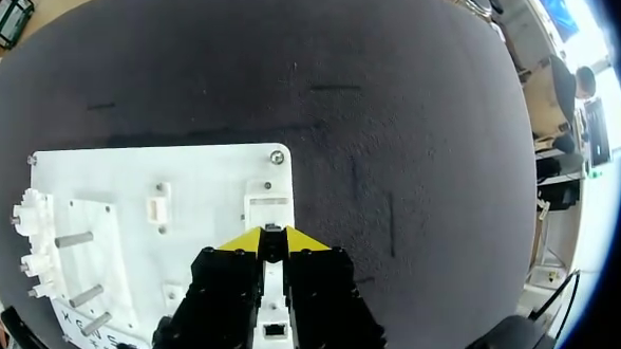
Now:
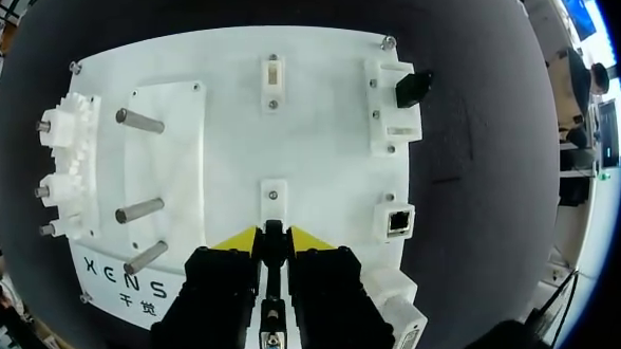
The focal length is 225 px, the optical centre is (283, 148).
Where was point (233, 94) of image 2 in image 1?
[135, 216]
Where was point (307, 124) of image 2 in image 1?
[192, 246]
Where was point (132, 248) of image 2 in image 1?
[90, 312]
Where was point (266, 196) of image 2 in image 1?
[168, 296]
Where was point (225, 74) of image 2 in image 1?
[128, 196]
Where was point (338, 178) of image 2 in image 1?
hidden
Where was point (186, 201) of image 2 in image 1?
[117, 291]
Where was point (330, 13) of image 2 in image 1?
[222, 119]
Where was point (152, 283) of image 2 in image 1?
[108, 336]
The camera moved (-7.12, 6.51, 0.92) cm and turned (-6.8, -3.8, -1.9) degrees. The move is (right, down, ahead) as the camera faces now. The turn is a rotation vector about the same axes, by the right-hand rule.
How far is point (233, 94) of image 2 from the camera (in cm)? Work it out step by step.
In image 1: (135, 216)
Lens distortion: too large to triangulate
Depth by eye ~ 13.9 cm
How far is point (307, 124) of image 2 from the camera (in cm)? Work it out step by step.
In image 1: (192, 246)
Lens distortion: too large to triangulate
Depth by eye ~ 13.9 cm
